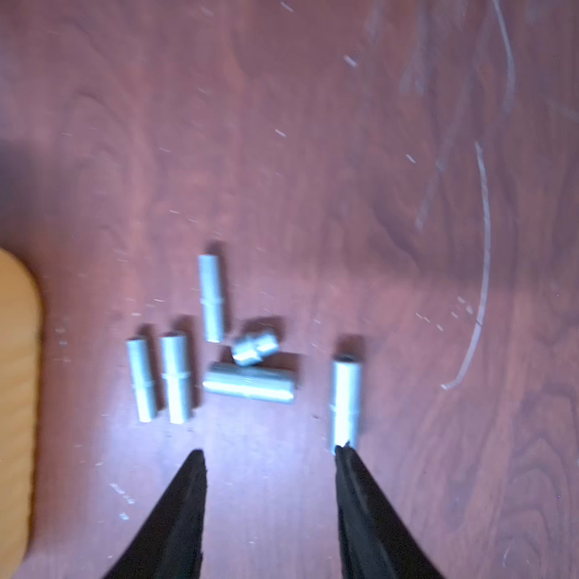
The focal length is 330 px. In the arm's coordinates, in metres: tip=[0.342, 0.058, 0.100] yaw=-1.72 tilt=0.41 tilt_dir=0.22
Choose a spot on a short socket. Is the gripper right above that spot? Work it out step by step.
Short socket: at (256, 346)
Where the gripper would land: (304, 371)
Offset right in the picture ≈ -0.024 m
Offset up in the picture ≈ 0.016 m
Picture right, in the arm's axes = (cos(yaw), sin(yaw)) = (cos(-1.72), sin(-1.72)) = (-0.149, -0.989)
Picture up, in the arm's axes = (-sin(yaw), cos(yaw)) = (0.989, -0.149)
Move = offset right × picture right + offset up × picture up = -0.024 × (-0.149, -0.989) + 0.016 × (0.989, -0.149) = (0.019, 0.021) m
New position = tip + move = (0.342, 0.058) + (0.019, 0.021) = (0.361, 0.079) m
Length of the move = √(0.019² + 0.021²) = 0.028 m
Lined up (within 0.02 m)? 0.028 ≥ 0.02, so no
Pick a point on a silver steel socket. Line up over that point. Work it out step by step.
Silver steel socket: at (234, 380)
Where the gripper would land: (304, 371)
Offset right in the picture ≈ -0.036 m
Offset up in the picture ≈ -0.002 m
Picture right, in the arm's axes = (cos(yaw), sin(yaw)) = (cos(-1.72), sin(-1.72)) = (-0.149, -0.989)
Picture up, in the arm's axes = (-sin(yaw), cos(yaw)) = (0.989, -0.149)
Move = offset right × picture right + offset up × picture up = -0.036 × (-0.149, -0.989) + (-0.002) × (0.989, -0.149) = (0.003, 0.036) m
New position = tip + move = (0.342, 0.058) + (0.003, 0.036) = (0.345, 0.094) m
Length of the move = √(0.003² + 0.036²) = 0.036 m
Lined up before moving (within 0.02 m)? 0.036 ≥ 0.02, so no
